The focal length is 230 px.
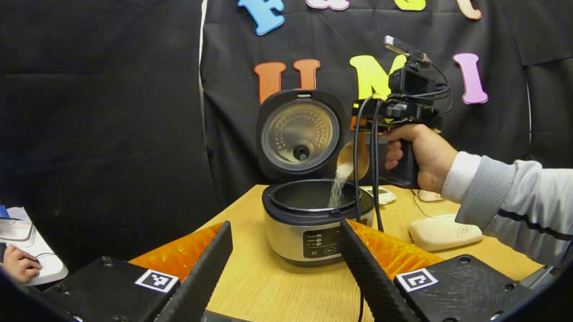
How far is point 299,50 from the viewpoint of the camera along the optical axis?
3.123 feet

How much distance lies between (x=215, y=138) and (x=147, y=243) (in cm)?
68.5

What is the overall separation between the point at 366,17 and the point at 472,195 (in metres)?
1.03

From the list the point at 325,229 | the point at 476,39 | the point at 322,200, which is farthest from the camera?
the point at 476,39

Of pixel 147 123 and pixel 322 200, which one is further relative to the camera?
pixel 147 123

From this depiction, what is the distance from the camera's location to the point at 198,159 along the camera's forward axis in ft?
3.56

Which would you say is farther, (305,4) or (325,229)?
(305,4)

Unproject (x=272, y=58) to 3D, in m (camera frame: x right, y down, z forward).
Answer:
(-0.069, -0.545, 0.983)

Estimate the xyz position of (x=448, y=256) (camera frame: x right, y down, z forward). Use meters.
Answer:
(0.327, 0.245, 0.353)

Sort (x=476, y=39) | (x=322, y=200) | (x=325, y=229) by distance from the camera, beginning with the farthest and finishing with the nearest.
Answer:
(x=476, y=39) > (x=322, y=200) > (x=325, y=229)

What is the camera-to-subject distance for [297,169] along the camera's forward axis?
0.57m

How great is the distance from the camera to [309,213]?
407 mm

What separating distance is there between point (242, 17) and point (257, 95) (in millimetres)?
504

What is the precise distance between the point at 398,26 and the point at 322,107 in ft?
2.58

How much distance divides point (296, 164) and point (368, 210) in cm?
23.3

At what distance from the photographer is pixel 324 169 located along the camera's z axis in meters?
0.58

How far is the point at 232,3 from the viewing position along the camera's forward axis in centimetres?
94.8

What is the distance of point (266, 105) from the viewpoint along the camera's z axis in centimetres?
49.3

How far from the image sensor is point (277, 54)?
97.5 cm

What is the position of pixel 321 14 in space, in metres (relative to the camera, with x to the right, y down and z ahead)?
(0.169, -0.794, 0.884)

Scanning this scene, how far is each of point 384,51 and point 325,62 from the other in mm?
288

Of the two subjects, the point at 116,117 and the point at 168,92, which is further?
the point at 168,92

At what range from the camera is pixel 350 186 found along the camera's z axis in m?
0.51
